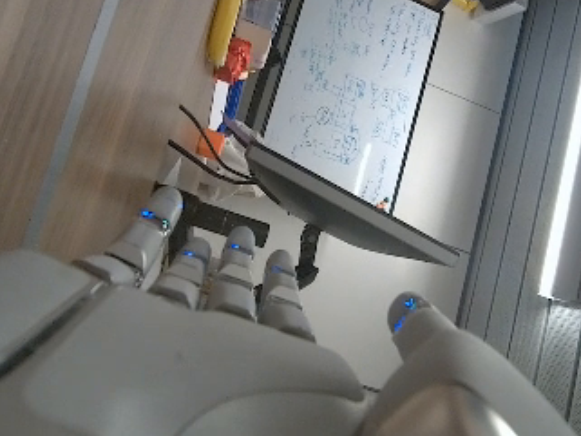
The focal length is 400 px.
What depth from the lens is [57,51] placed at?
22.1cm

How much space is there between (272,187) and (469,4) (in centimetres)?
242.0

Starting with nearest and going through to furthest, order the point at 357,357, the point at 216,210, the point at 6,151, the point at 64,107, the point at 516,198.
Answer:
the point at 6,151
the point at 64,107
the point at 216,210
the point at 516,198
the point at 357,357

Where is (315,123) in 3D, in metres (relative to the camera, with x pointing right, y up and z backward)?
(0.136, 0.448, -2.050)

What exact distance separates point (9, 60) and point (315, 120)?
6.317 feet

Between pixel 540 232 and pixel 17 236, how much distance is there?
223.7 centimetres

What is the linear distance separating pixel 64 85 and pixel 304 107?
188.0 cm

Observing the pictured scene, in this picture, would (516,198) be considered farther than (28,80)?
Yes

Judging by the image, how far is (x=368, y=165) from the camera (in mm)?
2072

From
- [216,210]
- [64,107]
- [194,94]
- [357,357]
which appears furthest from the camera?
[357,357]

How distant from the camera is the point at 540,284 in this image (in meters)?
1.694

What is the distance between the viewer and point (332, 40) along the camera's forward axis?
2112 millimetres

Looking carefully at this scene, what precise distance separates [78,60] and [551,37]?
279.0cm

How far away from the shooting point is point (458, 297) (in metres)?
2.533

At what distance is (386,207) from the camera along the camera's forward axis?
6.776ft

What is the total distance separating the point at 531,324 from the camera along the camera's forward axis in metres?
1.853

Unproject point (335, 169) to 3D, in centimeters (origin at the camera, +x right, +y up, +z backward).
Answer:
(23.7, 23.2, -203.9)

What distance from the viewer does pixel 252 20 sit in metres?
1.007

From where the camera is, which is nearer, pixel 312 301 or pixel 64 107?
pixel 64 107

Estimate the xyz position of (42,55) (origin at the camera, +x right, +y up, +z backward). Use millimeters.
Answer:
(-125, 77, -210)

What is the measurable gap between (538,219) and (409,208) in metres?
0.678

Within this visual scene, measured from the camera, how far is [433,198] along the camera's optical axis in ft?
7.925

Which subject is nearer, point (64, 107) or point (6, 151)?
point (6, 151)
